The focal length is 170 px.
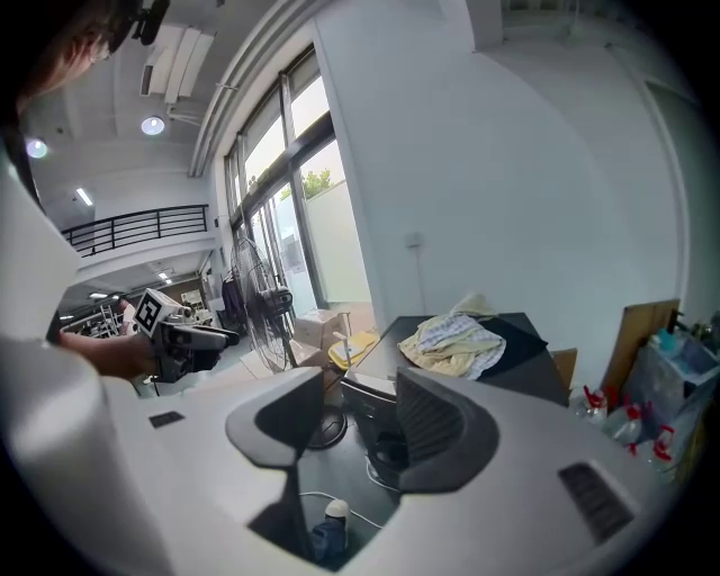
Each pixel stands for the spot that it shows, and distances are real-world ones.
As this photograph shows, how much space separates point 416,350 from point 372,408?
0.218 m

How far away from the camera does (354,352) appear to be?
113.9 cm

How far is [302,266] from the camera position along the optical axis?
212.9 centimetres

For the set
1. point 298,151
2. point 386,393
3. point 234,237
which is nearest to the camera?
point 386,393

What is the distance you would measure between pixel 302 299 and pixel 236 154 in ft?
11.640

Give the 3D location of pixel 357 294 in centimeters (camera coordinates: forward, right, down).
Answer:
(176.6, -3.5, 8.3)

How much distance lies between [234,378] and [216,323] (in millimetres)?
2878

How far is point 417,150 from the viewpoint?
31.56 inches

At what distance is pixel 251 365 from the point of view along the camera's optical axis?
2127 millimetres

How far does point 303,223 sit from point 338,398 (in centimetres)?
191.0

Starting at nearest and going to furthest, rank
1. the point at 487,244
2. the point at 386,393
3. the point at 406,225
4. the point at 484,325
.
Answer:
the point at 386,393
the point at 484,325
the point at 487,244
the point at 406,225

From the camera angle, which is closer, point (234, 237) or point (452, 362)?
point (452, 362)

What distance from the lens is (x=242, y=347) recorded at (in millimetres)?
2850

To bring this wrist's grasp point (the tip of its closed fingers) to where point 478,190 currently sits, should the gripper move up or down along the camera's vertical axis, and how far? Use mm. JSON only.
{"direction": "up", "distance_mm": 548}

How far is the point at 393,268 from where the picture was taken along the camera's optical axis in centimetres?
111.0

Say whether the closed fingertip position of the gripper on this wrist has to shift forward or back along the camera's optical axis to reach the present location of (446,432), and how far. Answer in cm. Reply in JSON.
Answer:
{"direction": "back", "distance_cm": 5.2}

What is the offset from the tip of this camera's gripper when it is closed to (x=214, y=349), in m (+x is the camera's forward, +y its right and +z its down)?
(0.113, -0.236, 0.052)

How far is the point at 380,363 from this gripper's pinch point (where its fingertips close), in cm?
47.1

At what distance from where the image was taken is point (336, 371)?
44.30 inches

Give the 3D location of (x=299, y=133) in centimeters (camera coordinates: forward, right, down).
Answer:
(158.7, -74.2, -187.4)

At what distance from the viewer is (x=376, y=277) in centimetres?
118.2

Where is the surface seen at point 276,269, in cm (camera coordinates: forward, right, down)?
(245.7, -130.4, -26.1)

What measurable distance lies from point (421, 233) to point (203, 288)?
5.592 meters

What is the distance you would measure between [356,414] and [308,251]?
1819 mm

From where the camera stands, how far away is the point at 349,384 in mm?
468

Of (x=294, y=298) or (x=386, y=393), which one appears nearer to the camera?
(x=386, y=393)
